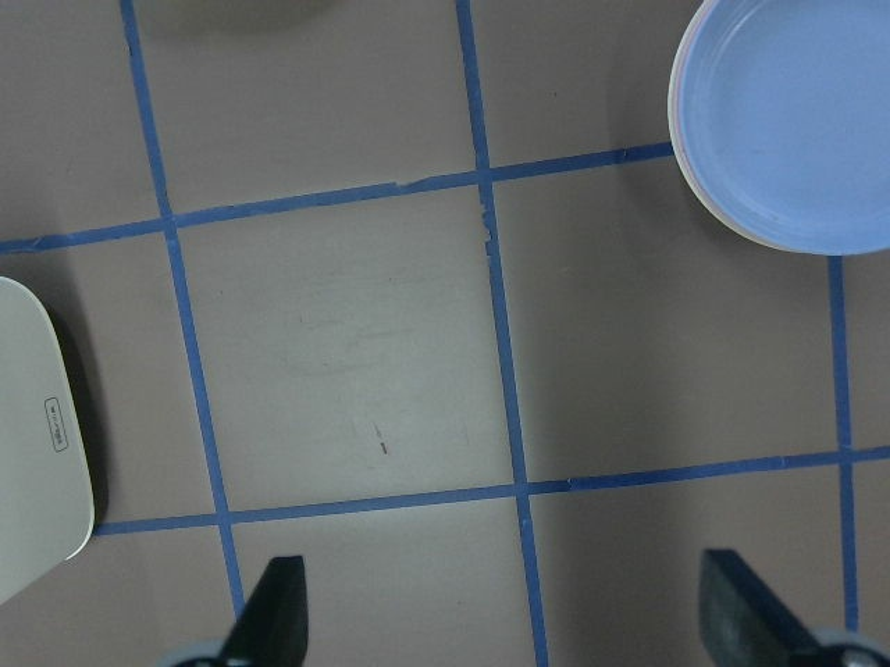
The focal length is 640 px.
Prompt: How far left or right, up or down, and forward or back must the fingertips move to reach the blue plate at (780, 86)? Measure in centimetres.
Response: right: 21.0 cm; up: 19.4 cm; forward: 30.2 cm

